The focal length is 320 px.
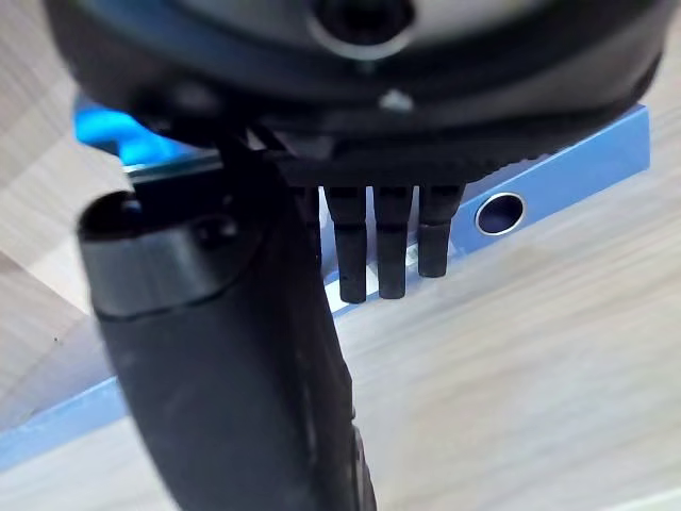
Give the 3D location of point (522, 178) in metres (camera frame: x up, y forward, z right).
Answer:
(0.041, 0.161, 0.088)

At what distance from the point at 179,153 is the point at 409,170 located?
47 mm

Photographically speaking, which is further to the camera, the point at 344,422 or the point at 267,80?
the point at 344,422

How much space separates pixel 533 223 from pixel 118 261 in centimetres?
18.3

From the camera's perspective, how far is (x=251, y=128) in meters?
0.056

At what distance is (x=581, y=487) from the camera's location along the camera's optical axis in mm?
95

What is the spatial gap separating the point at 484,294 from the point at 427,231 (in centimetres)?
5.0

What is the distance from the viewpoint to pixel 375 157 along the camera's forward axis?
6.6cm

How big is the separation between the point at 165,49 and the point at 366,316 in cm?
16.1

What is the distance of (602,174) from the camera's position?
159 millimetres

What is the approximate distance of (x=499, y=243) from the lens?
174 mm

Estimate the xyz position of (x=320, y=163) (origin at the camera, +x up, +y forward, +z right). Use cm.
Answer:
(2.1, 6.9, -0.6)

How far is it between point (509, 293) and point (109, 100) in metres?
0.158

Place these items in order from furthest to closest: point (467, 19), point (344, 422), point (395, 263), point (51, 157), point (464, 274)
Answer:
point (51, 157), point (464, 274), point (395, 263), point (344, 422), point (467, 19)

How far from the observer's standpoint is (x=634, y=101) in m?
0.065

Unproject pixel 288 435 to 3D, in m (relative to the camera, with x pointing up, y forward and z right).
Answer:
(-0.031, 0.058, -0.010)

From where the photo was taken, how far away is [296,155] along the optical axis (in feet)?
0.213

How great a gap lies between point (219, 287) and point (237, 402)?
0.065 feet

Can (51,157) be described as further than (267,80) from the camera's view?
Yes

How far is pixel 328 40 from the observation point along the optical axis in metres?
0.044

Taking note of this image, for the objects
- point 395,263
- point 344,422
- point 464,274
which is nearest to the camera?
point 344,422

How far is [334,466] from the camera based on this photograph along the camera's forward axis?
0.219ft

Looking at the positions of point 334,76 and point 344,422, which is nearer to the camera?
point 334,76
